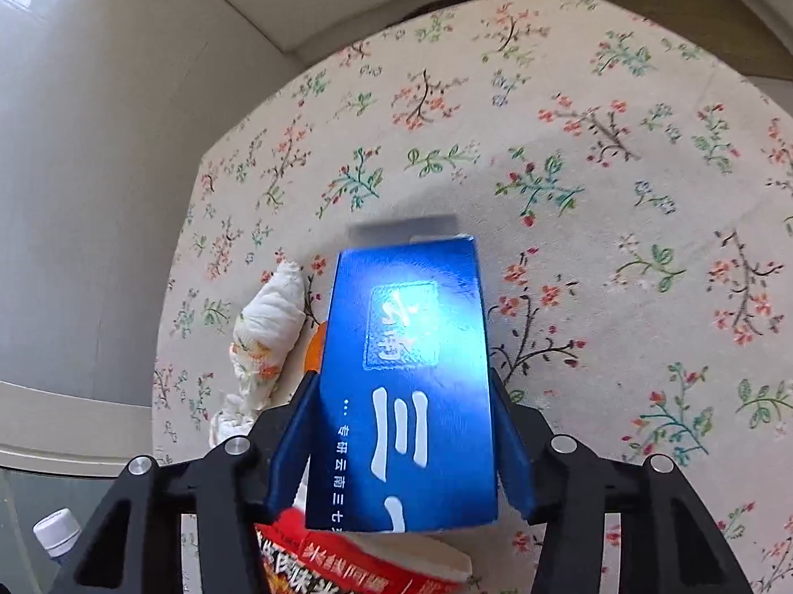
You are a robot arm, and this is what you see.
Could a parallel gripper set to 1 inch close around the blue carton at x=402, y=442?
No
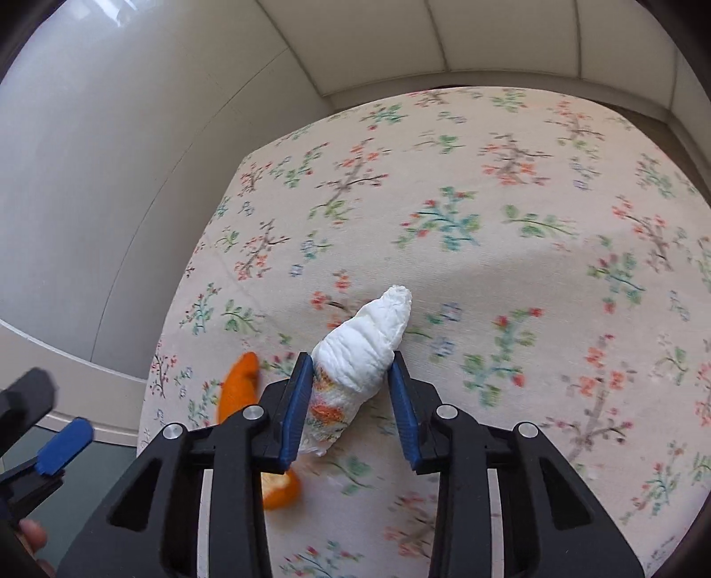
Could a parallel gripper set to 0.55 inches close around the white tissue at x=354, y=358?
No
